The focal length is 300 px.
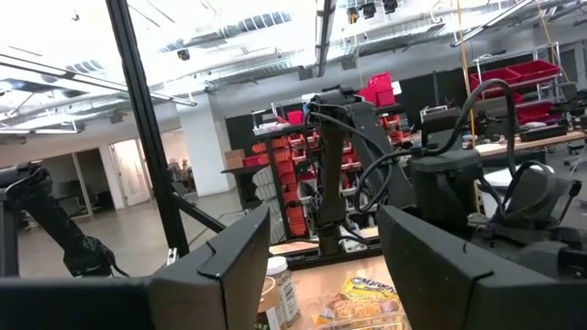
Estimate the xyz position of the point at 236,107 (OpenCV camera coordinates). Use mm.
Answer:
(-1030, -1026, 5183)

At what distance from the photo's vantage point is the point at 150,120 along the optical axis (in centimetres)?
68.2

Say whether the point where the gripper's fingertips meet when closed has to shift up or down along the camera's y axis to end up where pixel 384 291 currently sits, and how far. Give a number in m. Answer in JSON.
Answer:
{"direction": "down", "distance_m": 0.208}

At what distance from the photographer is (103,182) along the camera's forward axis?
4.962 m

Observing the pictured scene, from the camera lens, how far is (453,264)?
6.4cm

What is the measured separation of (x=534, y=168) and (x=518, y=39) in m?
5.770

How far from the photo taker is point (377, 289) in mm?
549

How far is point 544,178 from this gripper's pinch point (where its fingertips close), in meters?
0.257

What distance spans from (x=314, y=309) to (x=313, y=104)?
0.367 meters

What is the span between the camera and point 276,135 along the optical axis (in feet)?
8.959

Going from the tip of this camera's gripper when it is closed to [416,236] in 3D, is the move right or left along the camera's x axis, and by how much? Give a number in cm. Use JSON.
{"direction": "right", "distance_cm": 2.2}

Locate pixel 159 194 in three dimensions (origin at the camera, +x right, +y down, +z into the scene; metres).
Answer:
(-0.318, 0.066, 0.692)

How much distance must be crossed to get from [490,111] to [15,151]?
6.822 metres

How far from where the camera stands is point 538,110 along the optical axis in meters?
3.057

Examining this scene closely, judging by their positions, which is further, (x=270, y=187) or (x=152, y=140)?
(x=270, y=187)

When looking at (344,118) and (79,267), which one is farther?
(79,267)

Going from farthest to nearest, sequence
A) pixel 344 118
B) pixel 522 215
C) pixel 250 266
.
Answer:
pixel 344 118 → pixel 522 215 → pixel 250 266

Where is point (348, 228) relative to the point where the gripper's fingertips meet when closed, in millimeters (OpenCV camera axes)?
(118, 132, 612)

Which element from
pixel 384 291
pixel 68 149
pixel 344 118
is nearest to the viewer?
pixel 344 118

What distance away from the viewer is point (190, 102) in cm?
518.9

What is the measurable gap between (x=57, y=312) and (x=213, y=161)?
215.29 inches

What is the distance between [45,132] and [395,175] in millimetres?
6230

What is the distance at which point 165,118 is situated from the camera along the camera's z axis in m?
5.296

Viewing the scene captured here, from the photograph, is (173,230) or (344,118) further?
(173,230)

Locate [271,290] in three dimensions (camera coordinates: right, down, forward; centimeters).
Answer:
(-3.5, 18.0, 43.1)

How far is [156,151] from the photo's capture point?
0.685m

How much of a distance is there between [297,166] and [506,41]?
4.247 m
